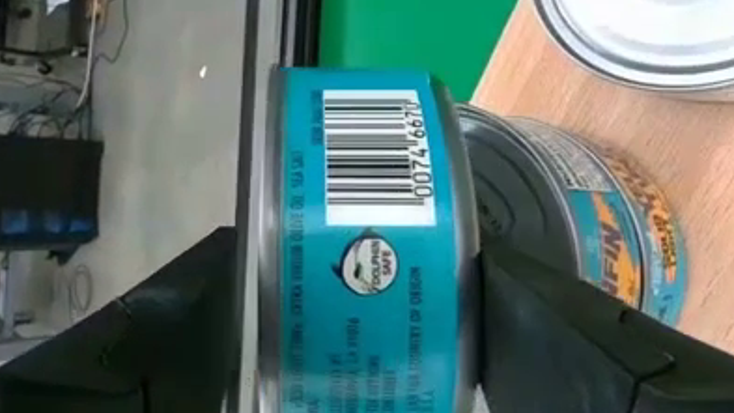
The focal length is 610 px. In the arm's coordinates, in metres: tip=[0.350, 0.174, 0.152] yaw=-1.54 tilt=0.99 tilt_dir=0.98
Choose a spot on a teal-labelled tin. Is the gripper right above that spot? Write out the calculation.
Teal-labelled tin: at (363, 290)
Where the gripper would land: (575, 243)
Error right in the image ≈ 0.016 m, ignoring height (the point only appears left of the landing spot because of the viewpoint)
Error up in the image ≈ -0.005 m
Image right, in the arm's axes = (cos(yaw), sin(yaw)) = (cos(-1.54), sin(-1.54)) = (0.031, -1.000)
Image up, in the arm's axes = (-sin(yaw), cos(yaw)) = (1.000, 0.031)
Move = error right × image right + error up × image up = 0.016 × (0.031, -1.000) + (-0.005) × (1.000, 0.031) = (-0.005, -0.016) m
New position = tip + move = (0.350, 0.174) + (-0.005, -0.016) = (0.345, 0.158) m
Length of the move = √((-0.005)² + (-0.016)²) = 0.017 m
Lined up (within 0.02 m)? 0.017 < 0.02, so yes
